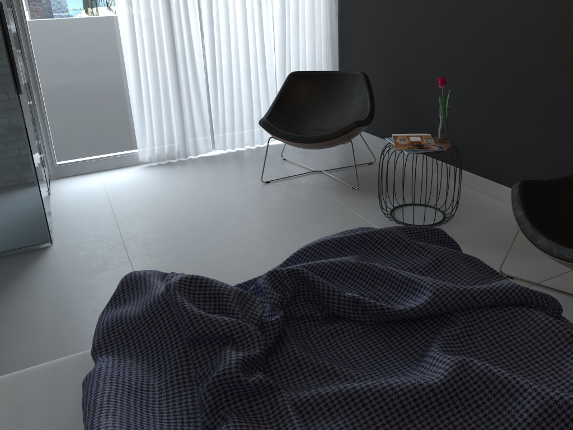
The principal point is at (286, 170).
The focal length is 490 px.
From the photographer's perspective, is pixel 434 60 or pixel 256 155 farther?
pixel 256 155

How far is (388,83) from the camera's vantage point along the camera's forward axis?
3.84 m

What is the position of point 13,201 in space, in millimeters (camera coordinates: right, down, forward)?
(-1427, 159, 2580)

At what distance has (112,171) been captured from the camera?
153 inches

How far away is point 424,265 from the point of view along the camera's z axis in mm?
1197

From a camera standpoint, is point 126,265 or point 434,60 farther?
point 434,60

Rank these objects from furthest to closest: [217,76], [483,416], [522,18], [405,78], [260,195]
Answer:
1. [217,76]
2. [405,78]
3. [260,195]
4. [522,18]
5. [483,416]

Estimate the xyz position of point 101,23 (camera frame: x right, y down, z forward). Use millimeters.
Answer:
(-1369, -1088, 3659)

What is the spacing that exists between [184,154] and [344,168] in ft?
4.36

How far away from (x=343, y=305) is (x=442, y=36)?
102 inches

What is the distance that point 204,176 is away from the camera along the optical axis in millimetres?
3673

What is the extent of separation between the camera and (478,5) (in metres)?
2.91

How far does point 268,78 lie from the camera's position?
423cm

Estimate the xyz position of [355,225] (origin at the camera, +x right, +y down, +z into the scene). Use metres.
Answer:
(0.39, 0.31, 2.78)

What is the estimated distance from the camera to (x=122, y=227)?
291cm

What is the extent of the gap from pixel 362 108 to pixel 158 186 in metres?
1.56

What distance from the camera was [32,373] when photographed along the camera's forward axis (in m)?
1.14

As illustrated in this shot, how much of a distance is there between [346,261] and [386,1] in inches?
117

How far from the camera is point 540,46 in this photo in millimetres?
2593

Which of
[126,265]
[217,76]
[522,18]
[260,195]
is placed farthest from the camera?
[217,76]

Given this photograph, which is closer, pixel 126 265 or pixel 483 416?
pixel 483 416

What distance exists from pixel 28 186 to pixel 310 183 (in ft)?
5.72

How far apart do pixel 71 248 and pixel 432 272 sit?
2.13 m
